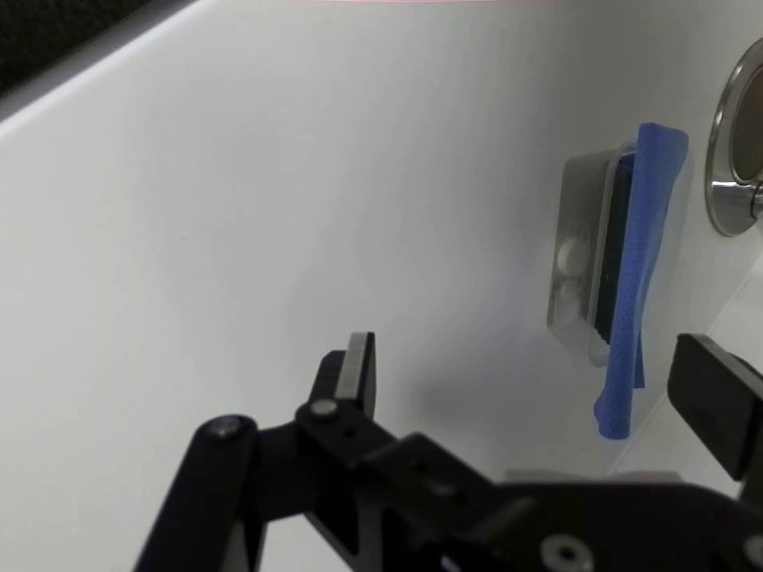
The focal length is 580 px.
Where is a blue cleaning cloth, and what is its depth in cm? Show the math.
Location: (663, 141)
Edges: (608, 437), (665, 127)
Apparent size = sqrt((665 - 608)^2 + (437 - 127)^2) = 315 px
Physical size: about 20.3 cm
Distance from the camera = focal length * physical size / apparent size = 580 * 20.3 / 315 = 37.4 cm
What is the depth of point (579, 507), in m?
0.094
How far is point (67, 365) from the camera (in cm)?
25.2
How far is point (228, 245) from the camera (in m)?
0.284
